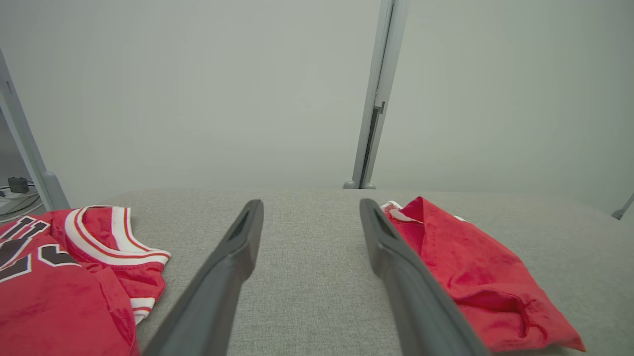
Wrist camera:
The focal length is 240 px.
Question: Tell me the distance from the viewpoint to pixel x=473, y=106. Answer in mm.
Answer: 722

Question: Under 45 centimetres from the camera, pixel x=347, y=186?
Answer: No

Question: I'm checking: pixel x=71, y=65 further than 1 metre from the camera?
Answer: No

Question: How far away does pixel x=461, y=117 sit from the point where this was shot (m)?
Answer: 0.736

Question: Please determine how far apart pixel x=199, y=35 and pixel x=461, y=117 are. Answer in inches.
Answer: 30.4

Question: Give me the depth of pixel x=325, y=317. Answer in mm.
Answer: 232

